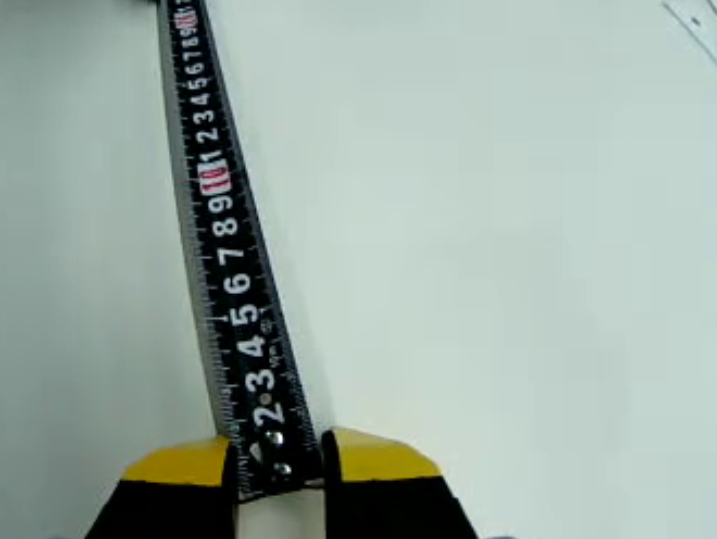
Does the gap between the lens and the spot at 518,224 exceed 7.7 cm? yes
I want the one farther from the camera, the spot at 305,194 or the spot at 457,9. The spot at 457,9 is the farther one.
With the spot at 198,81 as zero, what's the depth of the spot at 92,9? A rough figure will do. Roughly 3 cm farther from the camera.
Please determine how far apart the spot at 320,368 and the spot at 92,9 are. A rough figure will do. roughly 23 cm
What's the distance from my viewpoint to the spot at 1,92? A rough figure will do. It's 17 cm away.
